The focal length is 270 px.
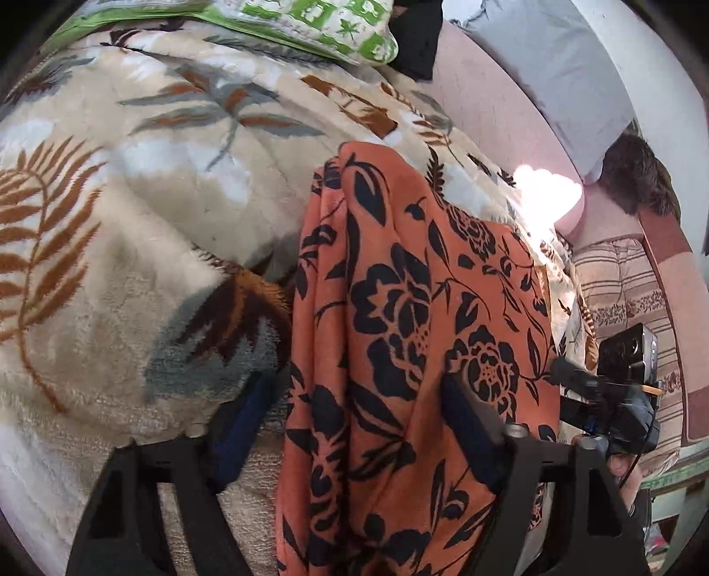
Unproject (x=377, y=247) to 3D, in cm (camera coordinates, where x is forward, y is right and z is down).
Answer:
(10.1, 0.9, -2.1)

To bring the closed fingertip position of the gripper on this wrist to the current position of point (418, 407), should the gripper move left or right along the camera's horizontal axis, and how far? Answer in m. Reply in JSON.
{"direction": "right", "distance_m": 0.024}

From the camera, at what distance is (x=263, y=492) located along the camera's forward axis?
0.090 meters

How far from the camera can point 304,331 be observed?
110 mm

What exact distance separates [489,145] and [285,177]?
18.40 inches

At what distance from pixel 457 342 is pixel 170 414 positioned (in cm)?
13.0

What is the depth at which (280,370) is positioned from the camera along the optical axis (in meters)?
0.118

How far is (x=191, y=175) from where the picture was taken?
0.397 ft

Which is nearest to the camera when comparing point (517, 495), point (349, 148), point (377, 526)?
point (517, 495)

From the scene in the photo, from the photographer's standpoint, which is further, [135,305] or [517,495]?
[135,305]

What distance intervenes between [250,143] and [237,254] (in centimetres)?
8.8

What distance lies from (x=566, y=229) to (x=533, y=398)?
698 millimetres

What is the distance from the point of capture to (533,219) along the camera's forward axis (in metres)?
0.509

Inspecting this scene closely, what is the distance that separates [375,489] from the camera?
7.7 cm

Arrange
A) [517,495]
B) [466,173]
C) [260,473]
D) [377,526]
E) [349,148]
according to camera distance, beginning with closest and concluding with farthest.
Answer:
[517,495] → [377,526] → [260,473] → [349,148] → [466,173]

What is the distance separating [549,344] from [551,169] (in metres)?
0.534

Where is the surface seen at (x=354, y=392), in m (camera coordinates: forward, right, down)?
(0.090, 0.000, 0.030)

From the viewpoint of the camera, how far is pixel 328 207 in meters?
0.126

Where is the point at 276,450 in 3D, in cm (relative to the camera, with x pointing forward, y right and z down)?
(10.2, -3.3, 6.3)

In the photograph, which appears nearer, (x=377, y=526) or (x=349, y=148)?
(x=377, y=526)

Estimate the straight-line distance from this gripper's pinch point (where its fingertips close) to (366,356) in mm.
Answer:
43

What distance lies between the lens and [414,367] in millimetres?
94

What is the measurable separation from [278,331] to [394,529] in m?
0.097

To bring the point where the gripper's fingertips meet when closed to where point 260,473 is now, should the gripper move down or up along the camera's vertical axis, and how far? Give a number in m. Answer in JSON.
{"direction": "down", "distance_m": 0.037}

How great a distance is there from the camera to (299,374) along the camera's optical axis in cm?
10.2

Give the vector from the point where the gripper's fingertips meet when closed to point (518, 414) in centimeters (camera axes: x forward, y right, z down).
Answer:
(0.7, 10.4, 3.5)

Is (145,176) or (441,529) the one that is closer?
(441,529)
